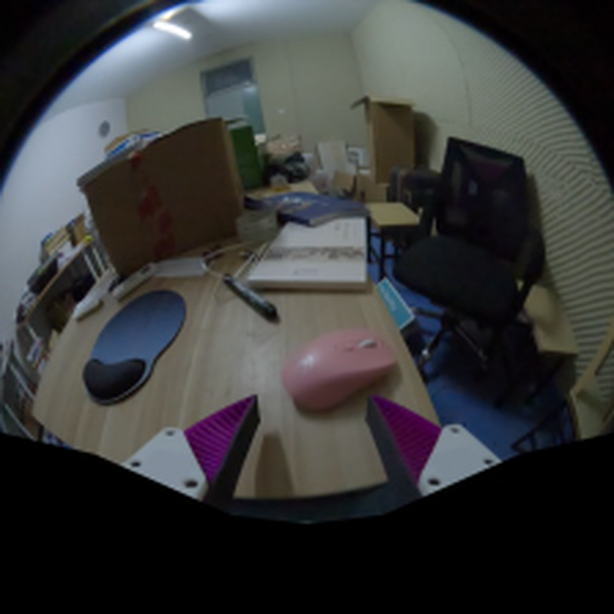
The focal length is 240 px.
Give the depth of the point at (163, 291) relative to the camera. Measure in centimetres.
40.5 centimetres

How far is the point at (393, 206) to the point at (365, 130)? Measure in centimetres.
252.9 centimetres

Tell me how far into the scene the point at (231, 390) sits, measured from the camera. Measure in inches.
9.0 inches

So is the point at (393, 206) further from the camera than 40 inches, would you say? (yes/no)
Yes

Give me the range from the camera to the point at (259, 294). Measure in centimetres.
35.1 centimetres

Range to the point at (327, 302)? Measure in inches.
12.5 inches

